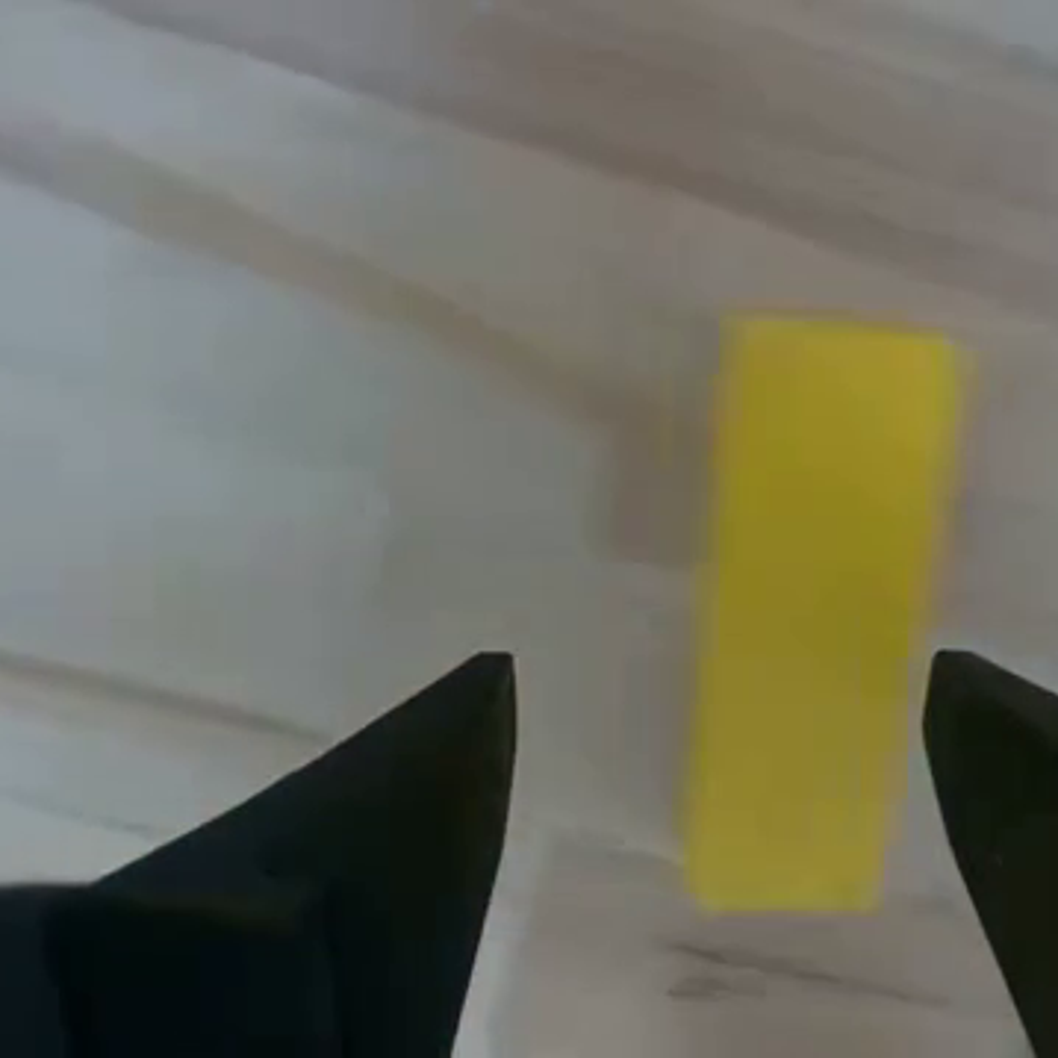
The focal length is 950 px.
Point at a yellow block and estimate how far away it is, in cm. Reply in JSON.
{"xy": [838, 390], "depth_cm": 11.5}
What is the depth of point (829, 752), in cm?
13.1
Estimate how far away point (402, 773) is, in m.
0.073
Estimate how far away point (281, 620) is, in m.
0.125
